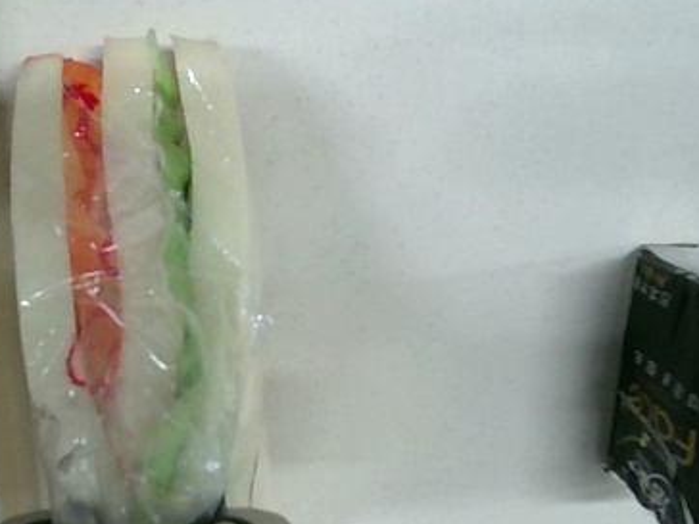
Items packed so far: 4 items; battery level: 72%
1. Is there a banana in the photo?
No, there is no banana in view.
2. Find the distance between the wrapped sandwich at x=137, y=357 and the camera. [cm] Format: JSON
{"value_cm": 12.7}
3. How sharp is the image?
Slightly blurry and grainy
4. What is the depth value of the surface at x=166, y=267 in cm? Format: JSON
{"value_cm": 13.3}
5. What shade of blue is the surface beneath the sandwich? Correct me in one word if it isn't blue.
White
6. distance camera the surface at x=6, y=496
[cm] Format: JSON
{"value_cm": 21.2}
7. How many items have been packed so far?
4 items
8. depth from camera for the surface at x=262, y=382
[cm] Format: JSON
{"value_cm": 22.2}
